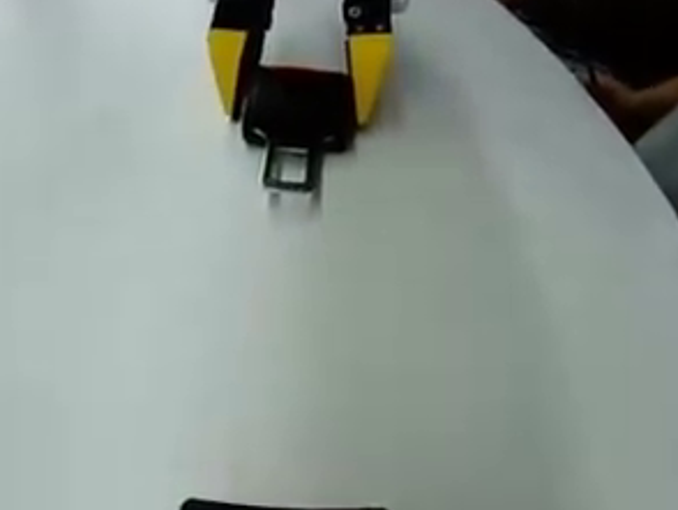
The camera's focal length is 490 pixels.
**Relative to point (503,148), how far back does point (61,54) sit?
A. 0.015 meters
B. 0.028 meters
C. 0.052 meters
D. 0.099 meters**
C. 0.052 meters

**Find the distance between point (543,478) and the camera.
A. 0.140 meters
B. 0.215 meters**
A. 0.140 meters

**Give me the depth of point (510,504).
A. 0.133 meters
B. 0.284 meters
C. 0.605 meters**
A. 0.133 meters

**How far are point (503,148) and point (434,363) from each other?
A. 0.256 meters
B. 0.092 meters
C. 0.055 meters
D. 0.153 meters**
D. 0.153 meters

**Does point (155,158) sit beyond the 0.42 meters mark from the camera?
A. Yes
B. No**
B. No

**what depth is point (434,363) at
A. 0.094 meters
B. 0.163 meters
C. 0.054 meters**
B. 0.163 meters

